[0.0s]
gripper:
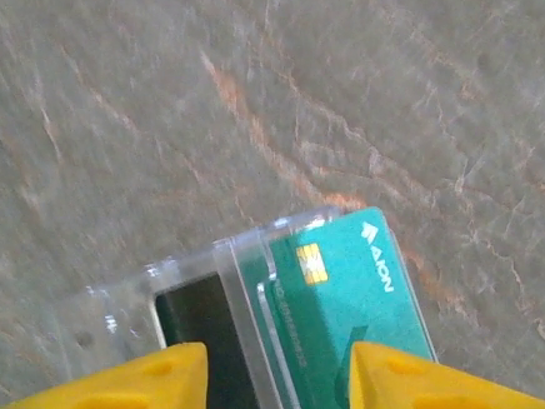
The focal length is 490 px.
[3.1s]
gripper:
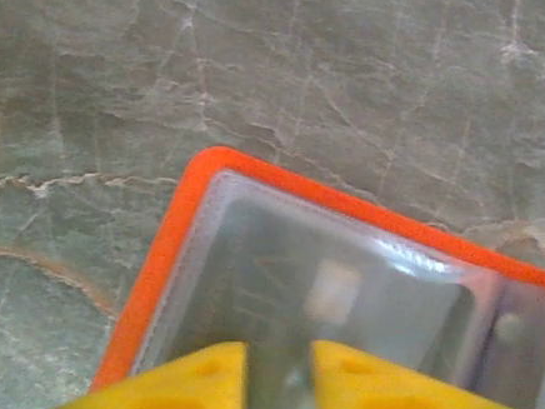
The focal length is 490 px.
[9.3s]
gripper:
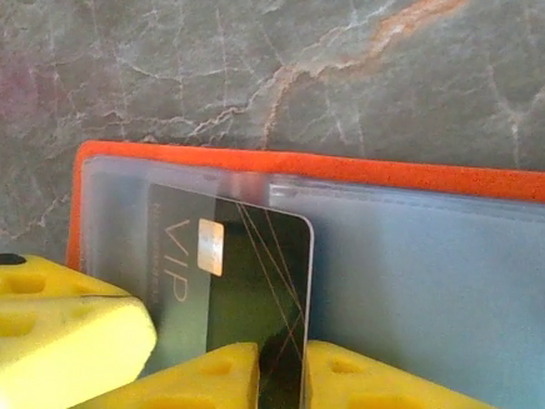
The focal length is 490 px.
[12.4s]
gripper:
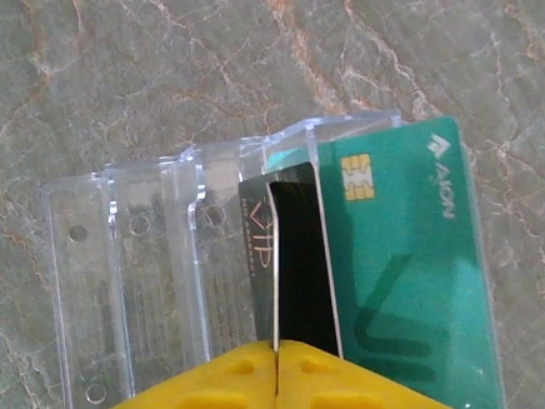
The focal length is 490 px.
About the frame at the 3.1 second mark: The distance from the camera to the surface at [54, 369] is 101 mm.
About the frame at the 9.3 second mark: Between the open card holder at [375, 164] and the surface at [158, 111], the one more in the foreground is the open card holder at [375, 164].
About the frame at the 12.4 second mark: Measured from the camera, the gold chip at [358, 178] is 119 mm away.
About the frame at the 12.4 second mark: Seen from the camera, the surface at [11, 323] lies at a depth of 186 mm.
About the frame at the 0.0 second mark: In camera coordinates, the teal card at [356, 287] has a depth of 132 mm.
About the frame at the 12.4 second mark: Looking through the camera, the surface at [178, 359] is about 196 mm away.
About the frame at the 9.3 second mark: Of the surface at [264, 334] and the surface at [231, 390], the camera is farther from the surface at [264, 334].
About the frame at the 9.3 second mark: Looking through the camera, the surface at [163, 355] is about 120 mm away.
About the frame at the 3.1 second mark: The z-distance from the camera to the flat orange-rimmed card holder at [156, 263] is 103 mm.
